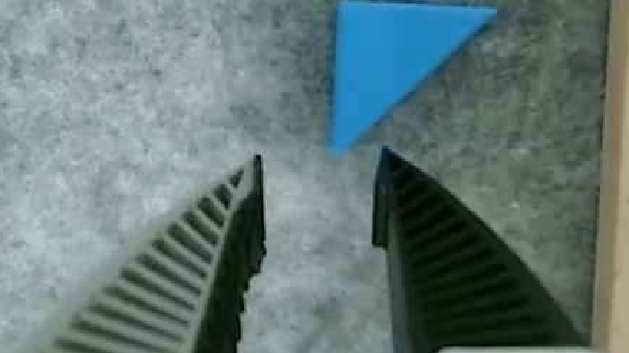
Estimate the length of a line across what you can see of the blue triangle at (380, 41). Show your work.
Real size ≈ 2.2 cm
Edges: (343, 0), (418, 83)
Apparent size = sqrt((418 - 343)^2 + (83 - 0)^2) = 112 px
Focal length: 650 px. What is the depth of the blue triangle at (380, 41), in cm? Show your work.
Depth = focal length * real size / apparent size = 650 * 2.2 / 112 = 12.8 cm
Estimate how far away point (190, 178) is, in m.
0.14
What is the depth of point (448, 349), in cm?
8.1
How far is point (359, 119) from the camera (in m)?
0.13
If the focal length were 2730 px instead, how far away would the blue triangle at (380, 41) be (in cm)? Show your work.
Depth = focal length * real size / apparent size = 2730 * 2.2 / 112 = 53.6 cm
